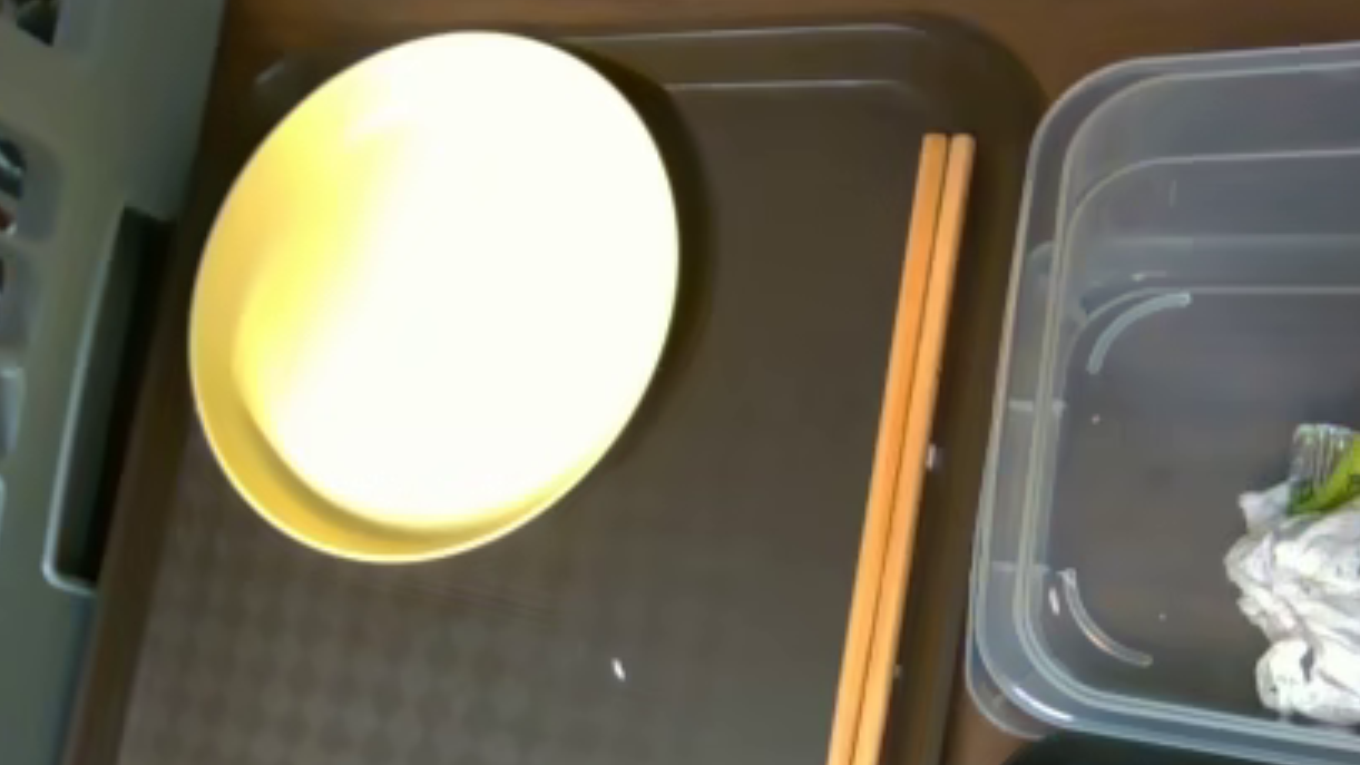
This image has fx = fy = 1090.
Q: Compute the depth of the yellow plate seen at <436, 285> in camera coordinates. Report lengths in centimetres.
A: approx. 38.5cm
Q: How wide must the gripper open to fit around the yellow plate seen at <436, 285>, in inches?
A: approx. 7.3in
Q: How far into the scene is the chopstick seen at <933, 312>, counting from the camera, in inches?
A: approx. 12.4in
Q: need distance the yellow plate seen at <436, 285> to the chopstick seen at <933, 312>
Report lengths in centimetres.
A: approx. 16.9cm
